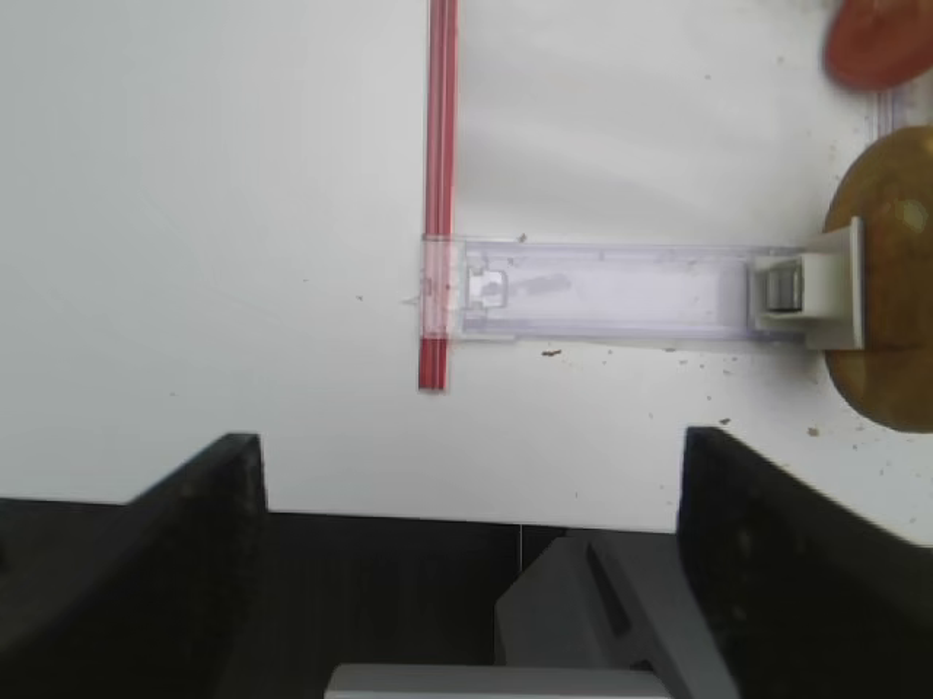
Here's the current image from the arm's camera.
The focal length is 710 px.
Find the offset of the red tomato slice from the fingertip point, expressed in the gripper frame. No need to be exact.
Right by 14 cm; up by 7 cm; forward by 16 cm

